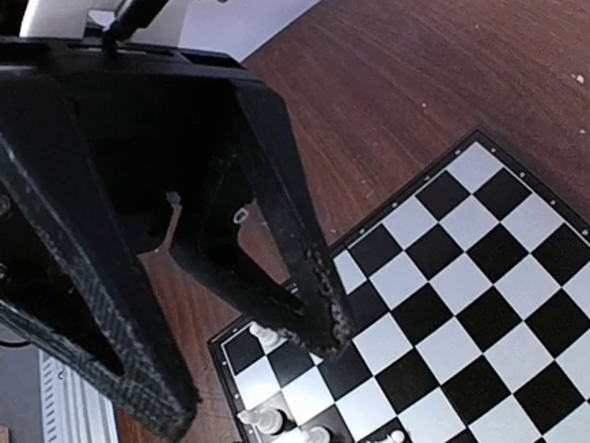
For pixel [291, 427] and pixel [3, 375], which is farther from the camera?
Pixel [3, 375] is more distant.
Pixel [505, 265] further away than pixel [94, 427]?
no
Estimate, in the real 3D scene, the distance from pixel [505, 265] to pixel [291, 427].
They're about 178mm apart.
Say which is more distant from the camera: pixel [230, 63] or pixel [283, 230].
Pixel [230, 63] is more distant.
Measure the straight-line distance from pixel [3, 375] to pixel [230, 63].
Somewhere around 633mm.
